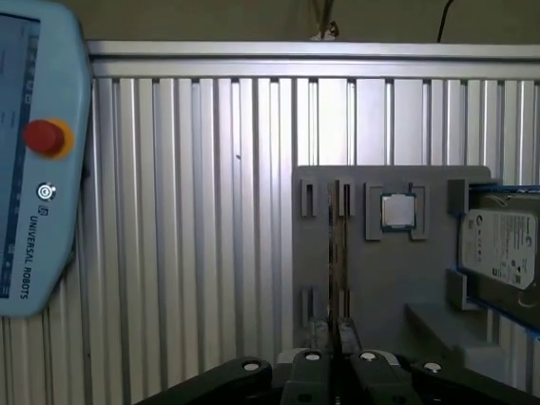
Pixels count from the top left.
The true width of the square silver processor at pixel (x=397, y=205) is 3.4 centimeters.
The z-distance from the camera to the square silver processor at pixel (x=397, y=205) is 37.2 centimeters.
